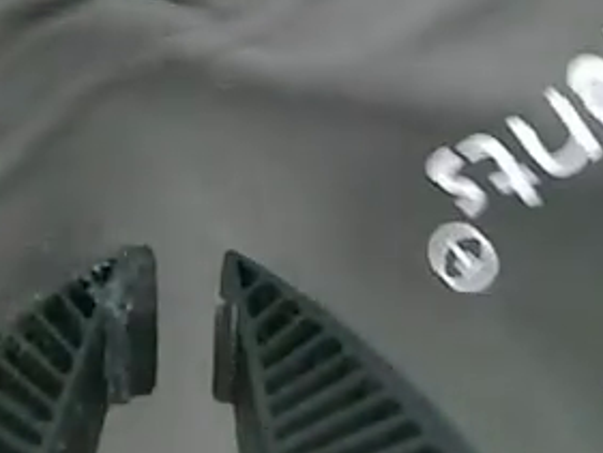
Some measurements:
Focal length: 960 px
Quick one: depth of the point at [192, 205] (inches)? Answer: 7.0 inches
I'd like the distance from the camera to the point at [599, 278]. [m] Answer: 0.183 metres
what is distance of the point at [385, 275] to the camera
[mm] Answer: 183 millimetres
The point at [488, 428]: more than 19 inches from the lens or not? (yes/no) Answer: no
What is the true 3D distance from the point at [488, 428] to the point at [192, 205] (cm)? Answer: 7.1 centimetres
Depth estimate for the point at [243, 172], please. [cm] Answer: 17.6 centimetres
